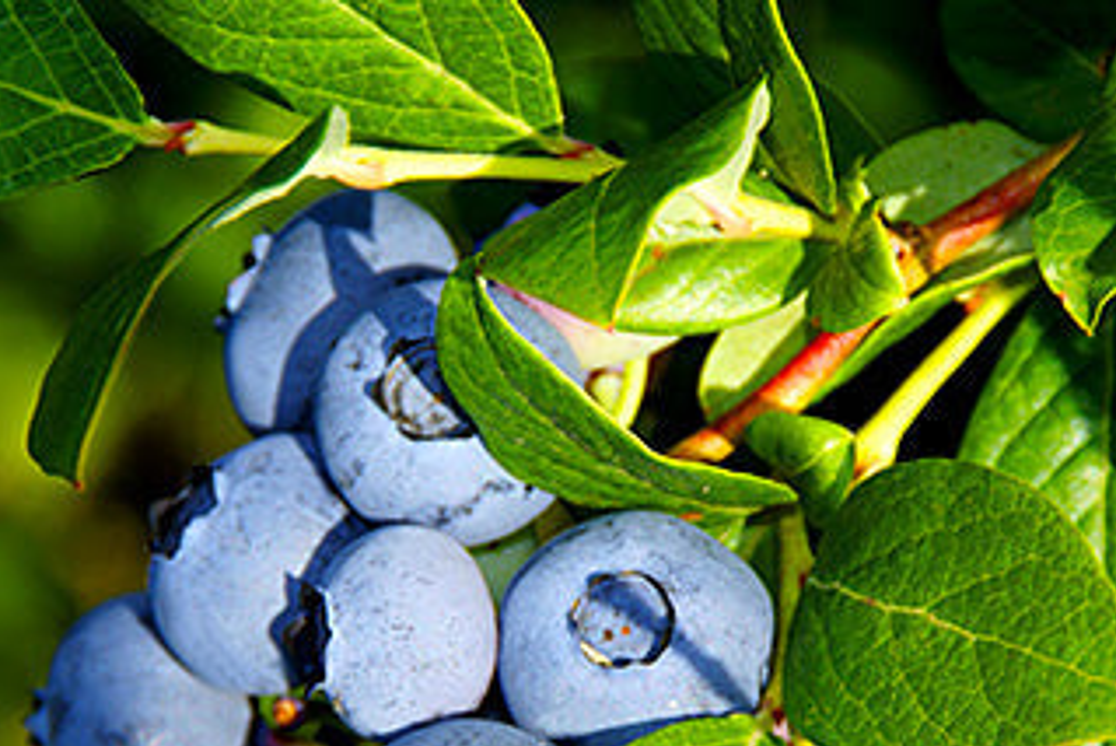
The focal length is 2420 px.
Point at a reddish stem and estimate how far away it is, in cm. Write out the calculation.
Position in the image: (848, 341)
Opposite edges: (690, 460), (1079, 138)
Size in pixels = sqrt((1079 - 690)^2 + (460 - 138)^2) = 505 px
Physical size: about 2.7 cm
Depth = focal length * physical size / size in pixels = 2420 * 2.7 / 505 = 12.9 cm
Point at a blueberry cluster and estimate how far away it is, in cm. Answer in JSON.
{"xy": [334, 698], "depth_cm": 12.6}
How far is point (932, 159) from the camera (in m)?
0.136
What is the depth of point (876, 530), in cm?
11.7
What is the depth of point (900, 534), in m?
0.116
